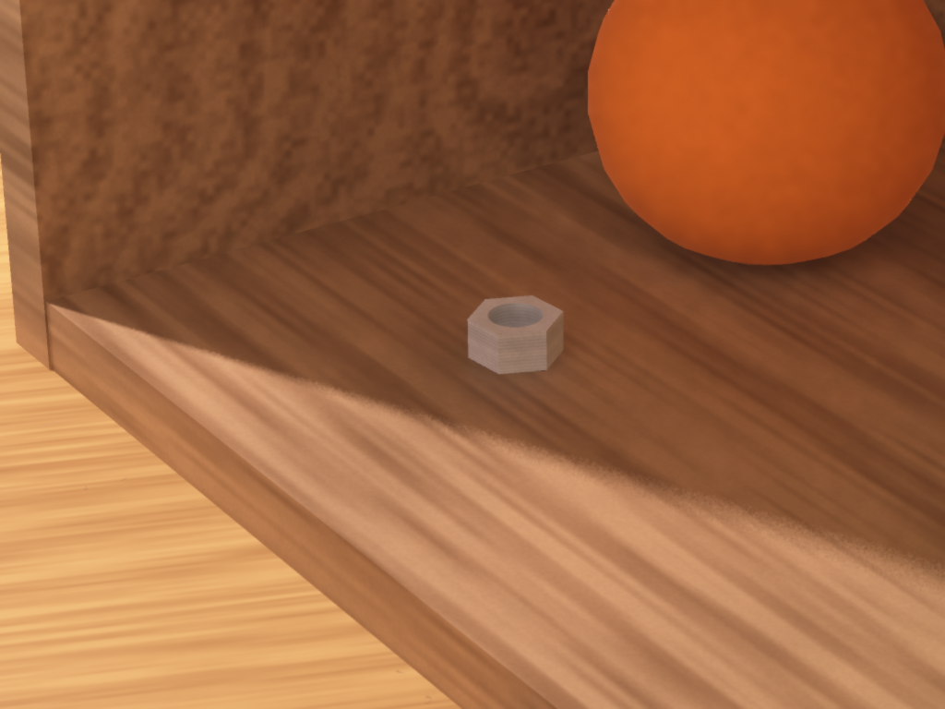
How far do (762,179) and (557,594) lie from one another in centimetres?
11.7

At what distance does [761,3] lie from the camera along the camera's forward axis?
65.9 cm

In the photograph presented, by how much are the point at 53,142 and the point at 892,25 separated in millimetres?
165

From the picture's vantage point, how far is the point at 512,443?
62.9 centimetres

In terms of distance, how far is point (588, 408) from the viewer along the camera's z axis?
0.641 meters

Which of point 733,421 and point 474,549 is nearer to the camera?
point 474,549

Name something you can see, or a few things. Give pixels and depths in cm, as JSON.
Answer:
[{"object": "nut", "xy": [515, 334], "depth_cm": 65.0}]

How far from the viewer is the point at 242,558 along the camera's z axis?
62.3 centimetres

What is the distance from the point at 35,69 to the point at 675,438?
0.145m

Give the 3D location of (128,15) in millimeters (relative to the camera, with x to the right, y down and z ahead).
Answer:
(-67, -66, 672)

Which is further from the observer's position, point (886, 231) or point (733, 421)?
point (886, 231)

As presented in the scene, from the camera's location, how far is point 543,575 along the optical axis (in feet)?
1.921

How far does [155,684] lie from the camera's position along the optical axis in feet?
1.920

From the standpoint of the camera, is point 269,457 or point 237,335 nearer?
point 269,457

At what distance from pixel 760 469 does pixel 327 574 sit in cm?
8.0

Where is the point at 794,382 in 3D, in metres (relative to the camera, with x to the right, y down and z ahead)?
(0.061, 0.005, 0.649)

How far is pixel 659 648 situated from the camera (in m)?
0.564

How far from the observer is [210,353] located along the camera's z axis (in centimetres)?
66.4
